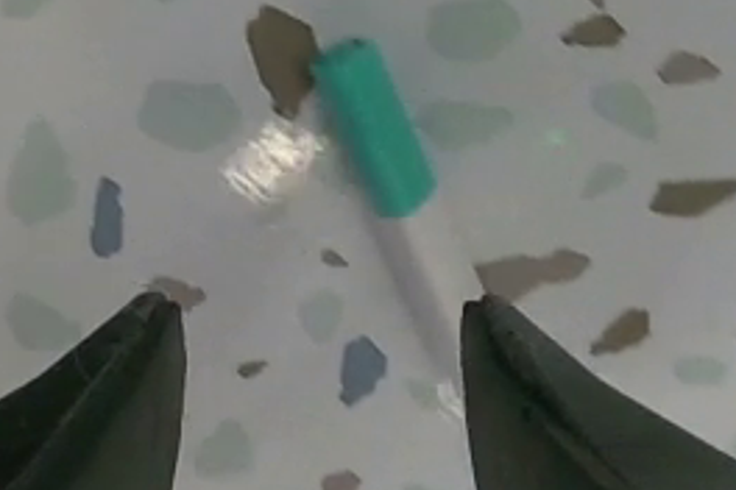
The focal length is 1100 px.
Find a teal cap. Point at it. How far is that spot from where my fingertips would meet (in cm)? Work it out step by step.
Where the fingertips would meet: at (315, 321), depth: about 14.9 cm
Teal cap: at (369, 115), depth: about 19.0 cm
Forward = object depth - fingertip depth = 19.0 - 14.9 = 4.1 cm
Right of the fingertips: about 0.9 cm
Down from the fingertips: about -3.1 cm
Straight-line distance = sqrt(forward^2 + right^2 + down^2) = sqrt(4.1^2 + 0.9^2 + (-3.1)^2) = 5.2 cm
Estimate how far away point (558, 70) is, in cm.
19.3
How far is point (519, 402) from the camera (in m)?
0.106
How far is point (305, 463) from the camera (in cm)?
22.8
